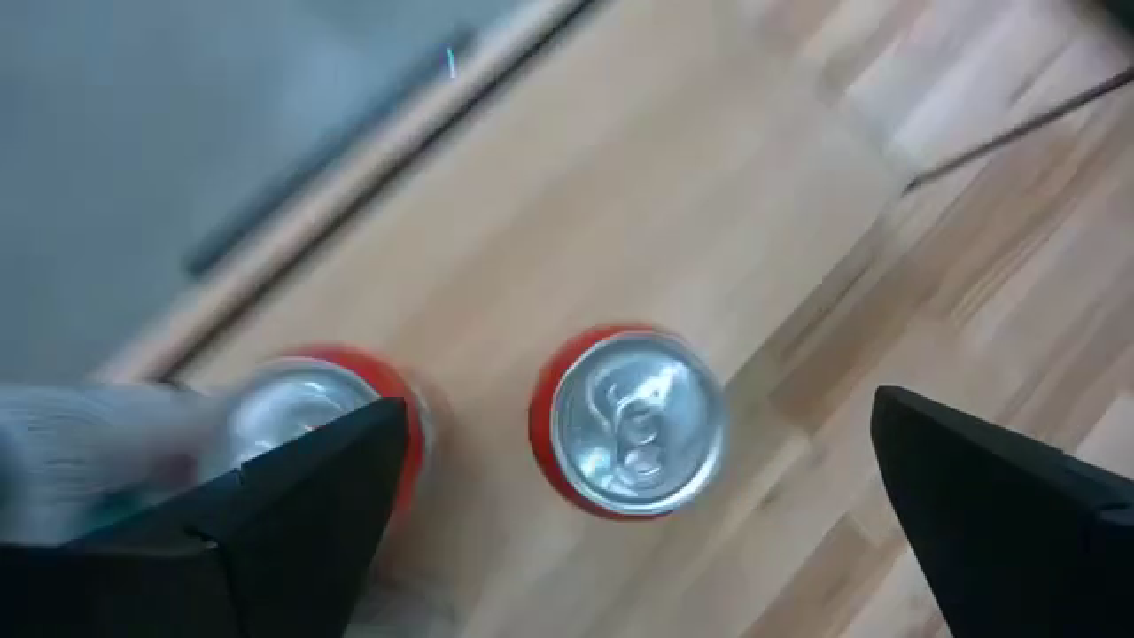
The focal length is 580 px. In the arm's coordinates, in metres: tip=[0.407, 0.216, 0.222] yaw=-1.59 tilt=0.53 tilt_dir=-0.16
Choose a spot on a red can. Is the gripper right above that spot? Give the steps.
Red can: pixel (633, 422)
Going straight down, the gripper lands at: (589, 424)
Error right in the picture ≈ 0.013 m
Error up in the picture ≈ 0.000 m
Picture right, in the arm's axes = (cos(yaw), sin(yaw)) = (cos(-1.59), sin(-1.59)) = (-0.019, -1.000)
Picture up, in the arm's axes = (-sin(yaw), cos(yaw)) = (1.000, -0.019)
Move = error right × picture right + error up × picture up = 0.013 × (-0.019, -1.000) + 0.000 × (1.000, -0.019) = (0.000, -0.013) m
Goal = tip + move = (0.407, 0.216) + (0.000, -0.013) = (0.407, 0.203) m
Distance to move = √(0.000² + (-0.013)²) = 0.013 m
Lined up (within 0.02 m)? 0.013 < 0.02, so yes
